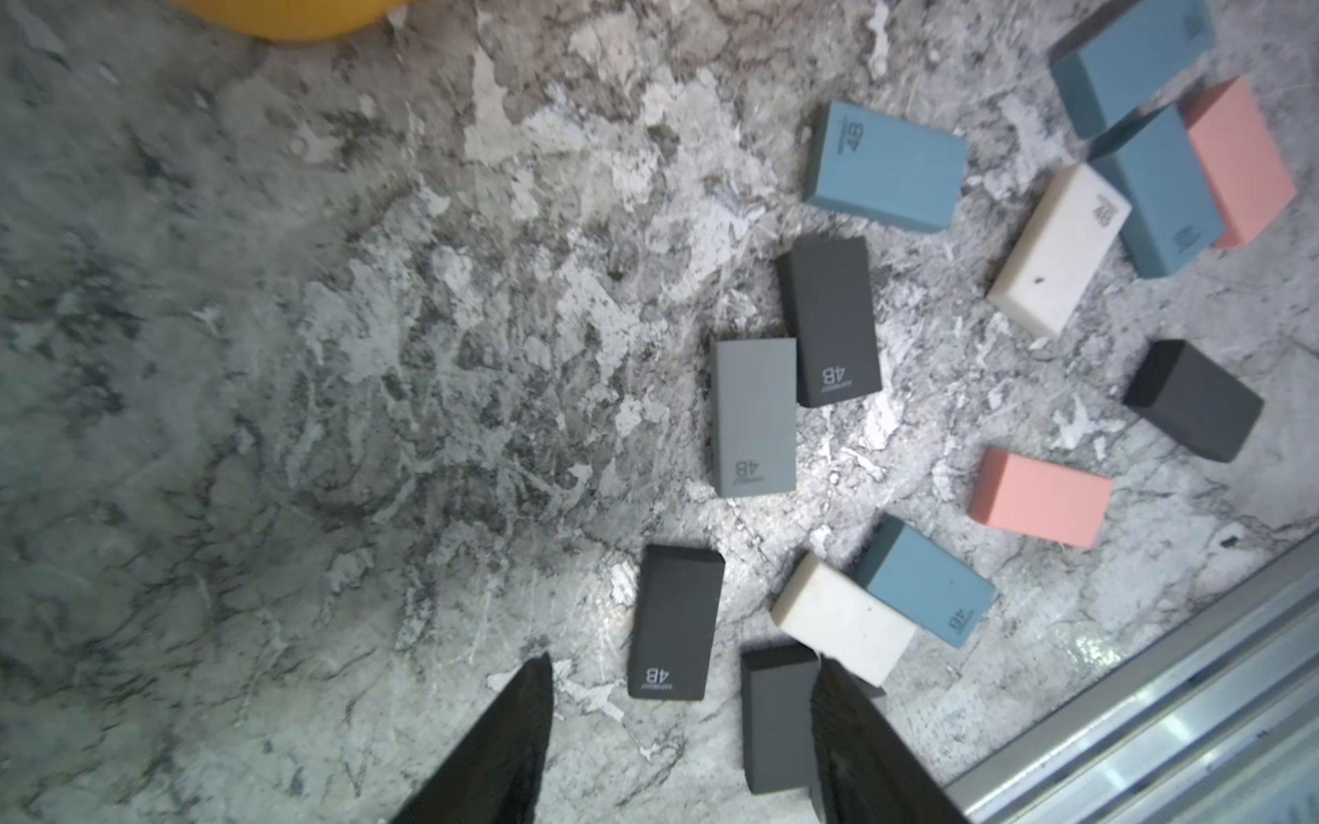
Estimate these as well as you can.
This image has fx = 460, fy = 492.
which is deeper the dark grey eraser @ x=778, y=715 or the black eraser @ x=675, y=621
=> black eraser
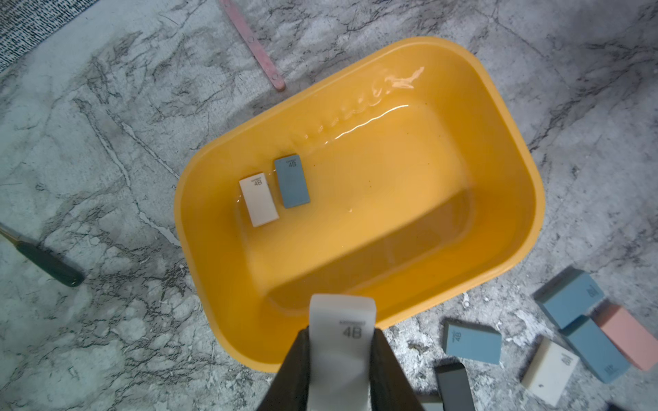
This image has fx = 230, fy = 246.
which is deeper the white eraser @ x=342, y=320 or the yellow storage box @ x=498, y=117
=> yellow storage box
